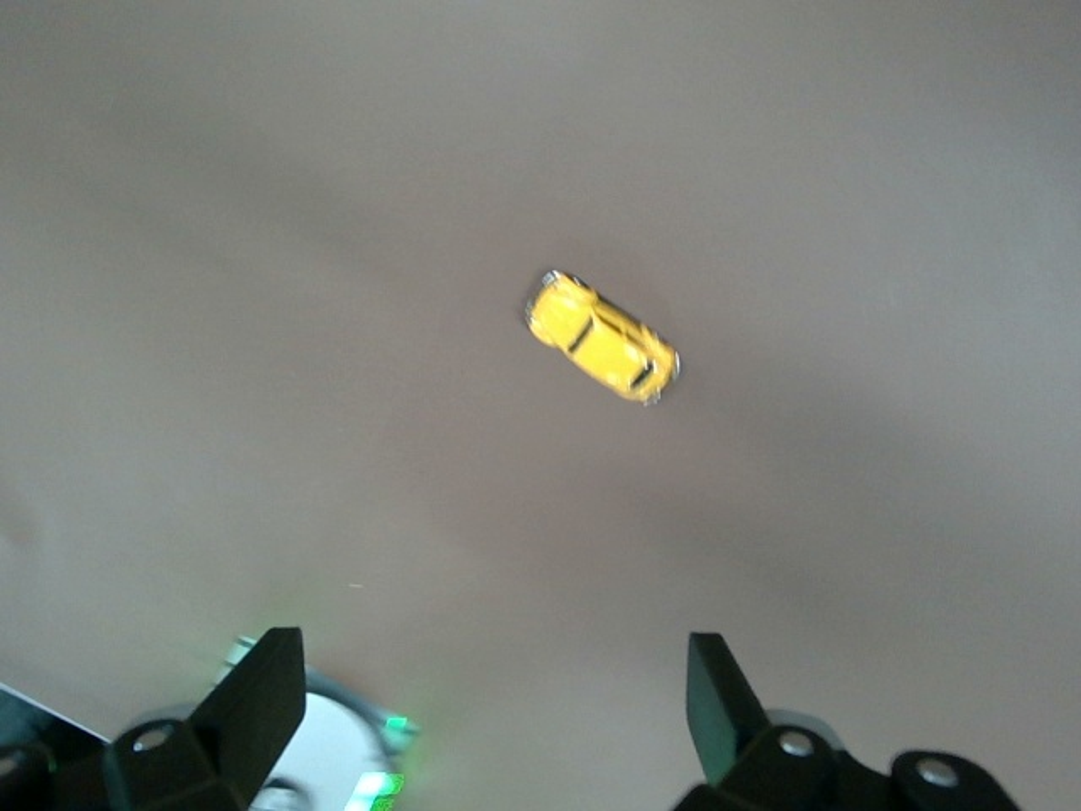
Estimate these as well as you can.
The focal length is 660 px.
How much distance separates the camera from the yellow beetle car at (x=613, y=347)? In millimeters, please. 432 millimeters
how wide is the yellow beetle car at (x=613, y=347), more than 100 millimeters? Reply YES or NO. NO
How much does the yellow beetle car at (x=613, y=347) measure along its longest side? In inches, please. 4.3 inches
